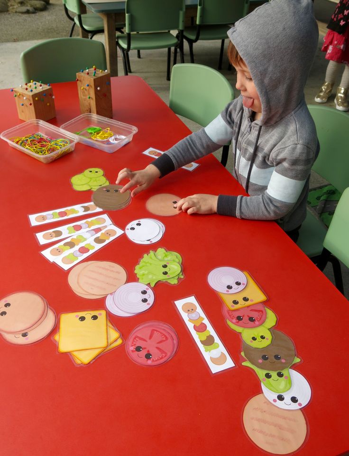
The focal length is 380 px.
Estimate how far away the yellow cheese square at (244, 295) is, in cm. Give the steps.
Endpoints: (228, 308), (257, 284)
Physical span ≈ 8.0 cm
Span in the image = √((257 - 228)² + (308 - 284)²) = 38 px
Depth = focal length × physical span / span in the image = 380 × 8.0 / 38 = 80.0 cm
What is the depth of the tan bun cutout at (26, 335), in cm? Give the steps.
Endpoints: (6, 341), (56, 317)
Physical span ≈ 10.5 cm
Span in the image = √((56 - 6)² + (341 - 317)²) = 55 px
Depth = focal length × physical span / span in the image = 380 × 10.5 / 55 = 72.5 cm
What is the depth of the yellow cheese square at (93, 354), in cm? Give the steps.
Endpoints: (76, 364), (118, 331)
Physical span ≈ 9.6 cm
Span in the image = √((118 - 76)² + (364 - 331)²) = 53 px
Depth = focal length × physical span / span in the image = 380 × 9.6 / 53 = 68.8 cm
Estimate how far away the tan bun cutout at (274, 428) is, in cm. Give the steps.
Endpoints: (243, 412), (305, 439)
Physical span ≈ 10.8 cm
Span in the image = √((305 - 243)² + (439 - 412)²) = 68 px
Depth = focal length × physical span / span in the image = 380 × 10.8 / 68 = 60.4 cm
